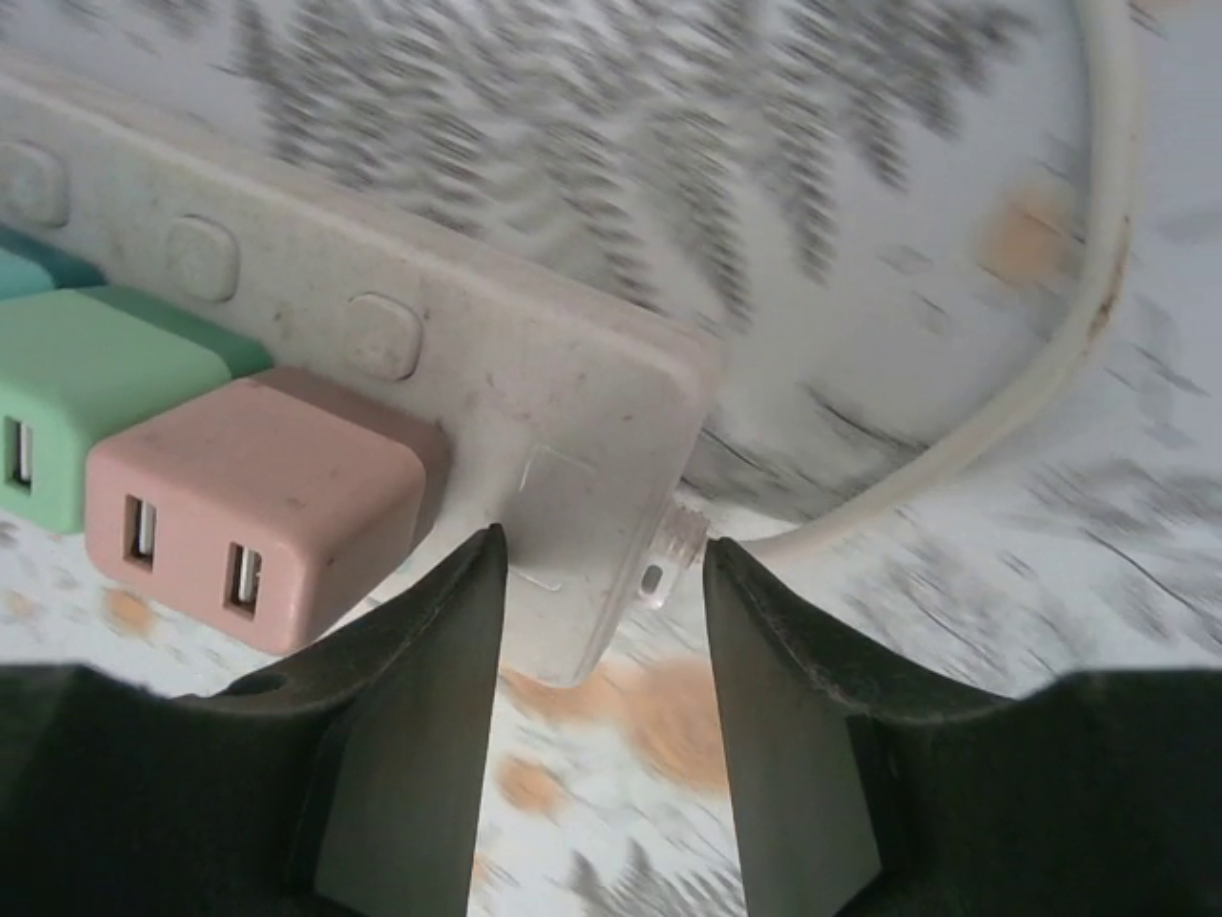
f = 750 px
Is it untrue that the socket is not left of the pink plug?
no
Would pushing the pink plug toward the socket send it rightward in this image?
yes
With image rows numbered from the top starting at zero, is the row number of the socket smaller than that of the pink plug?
yes
